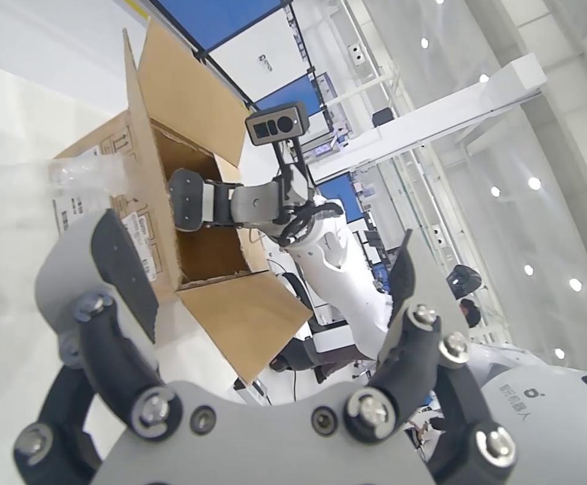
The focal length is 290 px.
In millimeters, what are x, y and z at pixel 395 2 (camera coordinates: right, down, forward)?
(2059, -4783, 5400)

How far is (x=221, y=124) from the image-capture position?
517 mm

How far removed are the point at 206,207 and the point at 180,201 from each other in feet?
0.09

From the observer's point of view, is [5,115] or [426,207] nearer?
[5,115]

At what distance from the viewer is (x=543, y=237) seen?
5.00 metres

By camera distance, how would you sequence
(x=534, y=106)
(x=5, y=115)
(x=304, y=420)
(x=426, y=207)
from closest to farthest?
1. (x=304, y=420)
2. (x=5, y=115)
3. (x=534, y=106)
4. (x=426, y=207)

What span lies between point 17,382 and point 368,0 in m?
7.58

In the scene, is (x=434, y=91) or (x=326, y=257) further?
(x=434, y=91)

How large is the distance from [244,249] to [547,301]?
22.354ft

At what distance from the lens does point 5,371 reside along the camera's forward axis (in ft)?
0.86

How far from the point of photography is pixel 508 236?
5680 millimetres

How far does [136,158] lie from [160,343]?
12.19 inches

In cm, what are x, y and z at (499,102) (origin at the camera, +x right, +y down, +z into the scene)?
(282.1, -190.3, 391.5)

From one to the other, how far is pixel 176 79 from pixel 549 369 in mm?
688

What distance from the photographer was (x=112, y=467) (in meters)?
0.05

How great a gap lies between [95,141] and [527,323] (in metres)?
7.25

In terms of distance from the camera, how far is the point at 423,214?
257.47 inches

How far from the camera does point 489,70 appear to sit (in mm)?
4411

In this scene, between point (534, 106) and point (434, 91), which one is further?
point (434, 91)

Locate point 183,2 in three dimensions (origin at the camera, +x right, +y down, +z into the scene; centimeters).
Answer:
(-93.1, -204.7, 215.3)

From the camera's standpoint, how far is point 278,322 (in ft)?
1.40

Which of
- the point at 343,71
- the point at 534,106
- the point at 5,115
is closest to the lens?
the point at 5,115

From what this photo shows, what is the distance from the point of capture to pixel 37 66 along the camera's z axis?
1.03 meters
